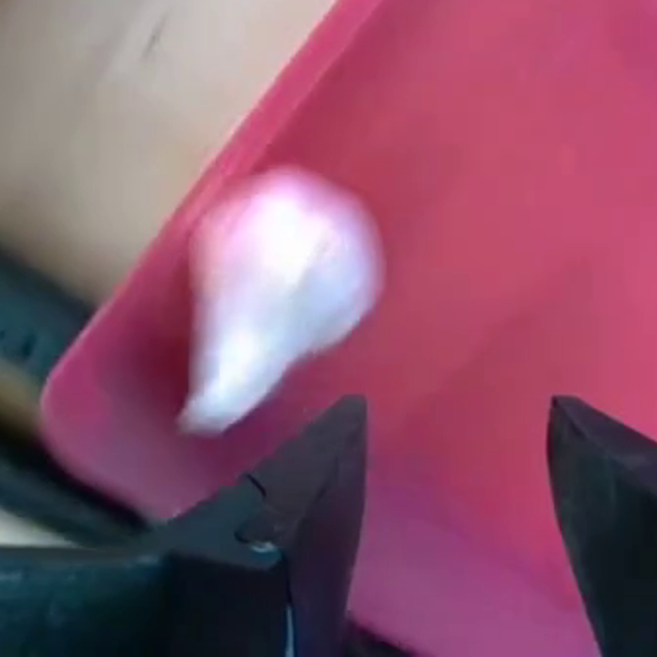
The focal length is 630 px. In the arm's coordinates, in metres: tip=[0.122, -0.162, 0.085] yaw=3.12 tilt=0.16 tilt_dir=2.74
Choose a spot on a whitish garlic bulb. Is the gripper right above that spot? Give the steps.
Whitish garlic bulb: at (275, 286)
Going straight down, the gripper lands at: (370, 258)
Offset right in the image: about -0.029 m
Offset up in the image: about 0.000 m
Image right, in the arm's axes = (cos(yaw), sin(yaw)) = (cos(3.12), sin(3.12)) = (-1.000, 0.022)
Image up, in the arm's axes = (-sin(yaw), cos(yaw)) = (-0.022, -1.000)
Move = offset right * image right + offset up * image up = -0.029 * (-1.000, 0.022) + 0.000 * (-0.022, -1.000) = (0.029, -0.001) m
Goal = tip + move = (0.122, -0.162) + (0.029, -0.001) = (0.151, -0.163) m
Distance to move = sqrt(0.029^2 + (-0.001)^2) = 0.029 m
Lined up (within 0.02 m)? 0.029 >= 0.02, so no
